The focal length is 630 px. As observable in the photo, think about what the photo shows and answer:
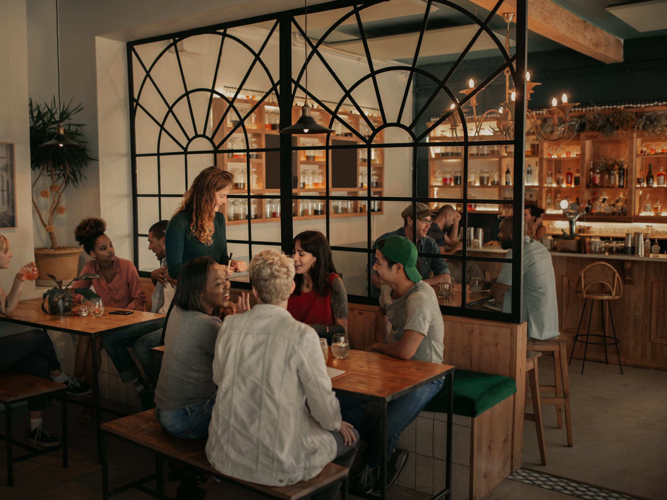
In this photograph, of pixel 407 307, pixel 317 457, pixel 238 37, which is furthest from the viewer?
pixel 238 37

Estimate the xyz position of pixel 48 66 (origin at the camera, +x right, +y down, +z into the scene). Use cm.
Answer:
(-253, -163, 558)

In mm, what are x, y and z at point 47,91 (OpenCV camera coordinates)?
(-2542, -1410, 5579)

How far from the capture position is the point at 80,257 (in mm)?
5662

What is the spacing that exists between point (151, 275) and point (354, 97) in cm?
381

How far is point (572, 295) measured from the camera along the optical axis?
6389 mm

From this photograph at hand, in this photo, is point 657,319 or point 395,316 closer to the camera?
point 395,316

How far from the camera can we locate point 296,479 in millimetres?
2281

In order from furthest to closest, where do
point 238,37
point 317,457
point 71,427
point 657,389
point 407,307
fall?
point 238,37 > point 657,389 > point 71,427 > point 407,307 > point 317,457

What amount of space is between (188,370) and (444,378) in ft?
4.47

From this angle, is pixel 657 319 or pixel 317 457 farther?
pixel 657 319

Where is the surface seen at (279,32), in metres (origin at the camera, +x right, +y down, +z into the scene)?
(-0.39, -1.58, 4.60)

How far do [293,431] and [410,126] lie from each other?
2347 mm

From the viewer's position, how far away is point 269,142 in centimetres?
719

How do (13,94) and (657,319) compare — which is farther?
(657,319)

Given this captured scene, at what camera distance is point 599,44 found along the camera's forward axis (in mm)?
7594

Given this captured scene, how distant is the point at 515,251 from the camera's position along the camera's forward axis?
3605 mm

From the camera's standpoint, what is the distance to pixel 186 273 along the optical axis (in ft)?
9.09

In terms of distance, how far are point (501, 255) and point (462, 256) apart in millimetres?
994

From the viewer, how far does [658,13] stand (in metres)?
6.33

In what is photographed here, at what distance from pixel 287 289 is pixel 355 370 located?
69cm

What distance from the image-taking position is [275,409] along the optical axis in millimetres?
2211

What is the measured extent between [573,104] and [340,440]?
178 inches
